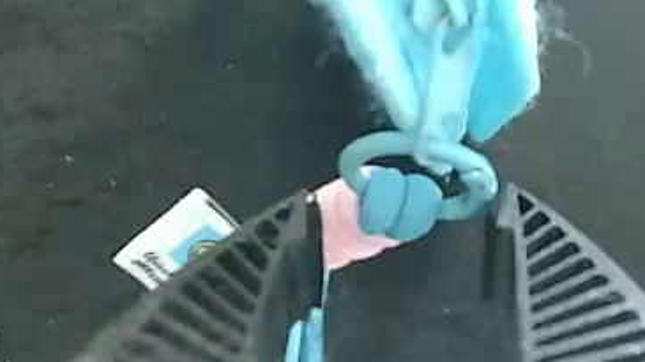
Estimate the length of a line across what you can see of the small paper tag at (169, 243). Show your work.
Actual span ≈ 3.1 cm
Endpoints: (130, 275), (220, 205)
Apparent span = √((220 − 130)² + (275 − 205)²) = 114 px
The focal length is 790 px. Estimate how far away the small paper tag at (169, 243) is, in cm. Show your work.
Distance = focal length × actual span / apparent span = 790 × 3.1 / 114 = 21.5 cm
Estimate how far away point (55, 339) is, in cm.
20.3
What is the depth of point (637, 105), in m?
0.33
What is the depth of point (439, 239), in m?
0.26
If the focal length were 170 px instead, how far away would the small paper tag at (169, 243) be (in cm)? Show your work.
Distance = focal length × actual span / apparent span = 170 × 3.1 / 114 = 4.6 cm
